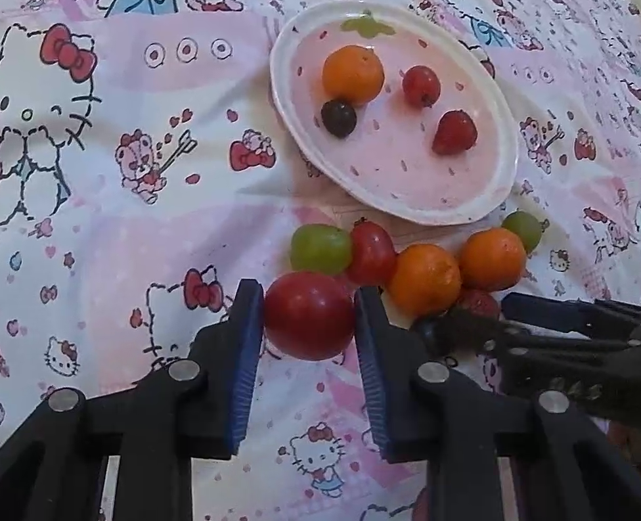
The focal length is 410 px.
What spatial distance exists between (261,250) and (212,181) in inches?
1.85

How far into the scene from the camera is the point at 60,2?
18.7 cm

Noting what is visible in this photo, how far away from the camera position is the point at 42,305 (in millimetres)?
156

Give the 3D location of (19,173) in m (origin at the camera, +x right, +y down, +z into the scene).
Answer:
(-0.169, -0.042, 0.178)

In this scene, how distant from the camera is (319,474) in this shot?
0.168 meters

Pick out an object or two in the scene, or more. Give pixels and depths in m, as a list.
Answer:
- pink cartoon-print cloth (75, 179): 0.191 m
- round red fruit (309, 320): 0.107 m

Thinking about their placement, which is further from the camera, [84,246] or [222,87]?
[222,87]

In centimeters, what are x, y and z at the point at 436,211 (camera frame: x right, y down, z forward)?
(7.2, -2.9, 24.1)

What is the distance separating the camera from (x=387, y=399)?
0.077 m

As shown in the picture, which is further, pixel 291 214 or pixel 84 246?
pixel 291 214

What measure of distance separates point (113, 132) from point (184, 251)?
89 millimetres

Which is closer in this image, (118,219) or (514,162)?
(118,219)

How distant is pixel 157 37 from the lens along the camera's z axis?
217mm

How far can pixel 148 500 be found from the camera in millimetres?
50

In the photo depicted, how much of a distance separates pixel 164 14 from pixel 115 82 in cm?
6.5

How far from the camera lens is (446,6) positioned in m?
0.304

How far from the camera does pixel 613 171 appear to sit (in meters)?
0.320

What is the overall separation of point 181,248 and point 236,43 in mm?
145
